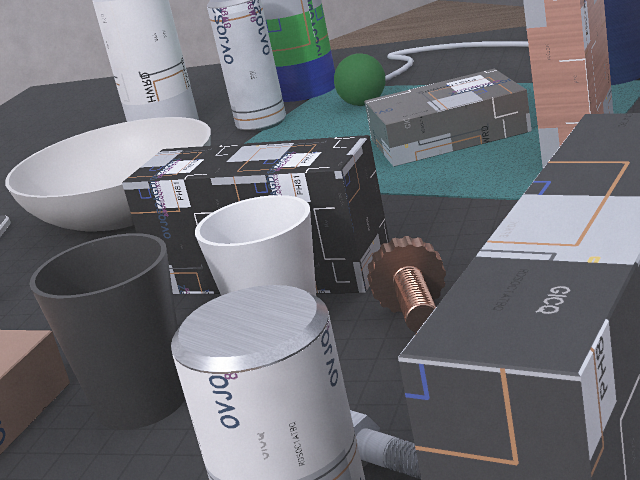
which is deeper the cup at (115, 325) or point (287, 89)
point (287, 89)
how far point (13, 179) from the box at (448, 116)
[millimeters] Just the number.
379
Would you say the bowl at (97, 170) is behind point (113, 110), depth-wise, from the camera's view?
no
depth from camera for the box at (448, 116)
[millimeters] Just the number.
883
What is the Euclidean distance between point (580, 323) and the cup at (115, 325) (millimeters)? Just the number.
309
